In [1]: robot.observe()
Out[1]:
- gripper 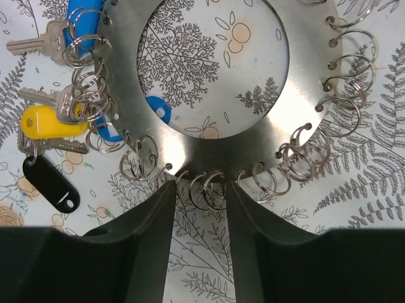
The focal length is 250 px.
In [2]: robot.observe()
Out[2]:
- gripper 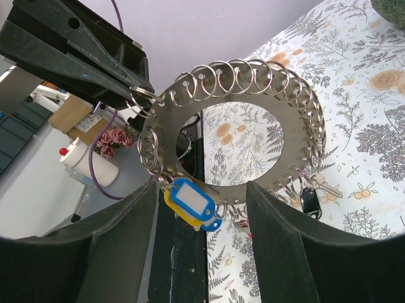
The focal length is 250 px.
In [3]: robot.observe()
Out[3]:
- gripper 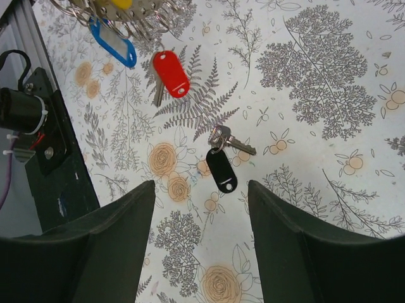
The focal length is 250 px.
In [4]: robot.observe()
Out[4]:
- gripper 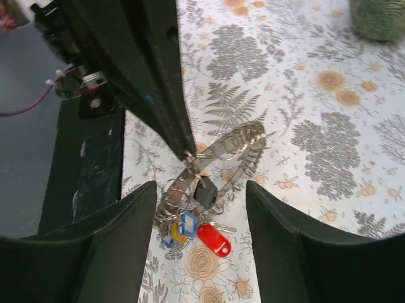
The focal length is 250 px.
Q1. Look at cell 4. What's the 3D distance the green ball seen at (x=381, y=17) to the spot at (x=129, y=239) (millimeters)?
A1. Somewhere around 432 millimeters.

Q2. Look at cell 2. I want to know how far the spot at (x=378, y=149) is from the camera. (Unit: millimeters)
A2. It's about 302 millimeters away.

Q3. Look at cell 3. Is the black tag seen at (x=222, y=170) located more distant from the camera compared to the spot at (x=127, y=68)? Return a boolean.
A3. False

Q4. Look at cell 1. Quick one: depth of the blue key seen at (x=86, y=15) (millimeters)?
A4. Somewhere near 144 millimeters.

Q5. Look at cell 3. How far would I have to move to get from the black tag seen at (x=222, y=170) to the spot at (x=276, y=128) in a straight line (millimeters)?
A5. Looks like 66 millimeters.

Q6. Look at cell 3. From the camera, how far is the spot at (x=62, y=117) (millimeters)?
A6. I'd estimate 398 millimeters.

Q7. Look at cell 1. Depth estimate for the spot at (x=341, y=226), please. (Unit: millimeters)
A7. Roughly 148 millimeters.

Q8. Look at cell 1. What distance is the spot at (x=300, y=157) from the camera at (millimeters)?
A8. Close to 145 millimeters.

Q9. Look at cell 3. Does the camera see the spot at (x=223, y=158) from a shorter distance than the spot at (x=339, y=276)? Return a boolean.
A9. False

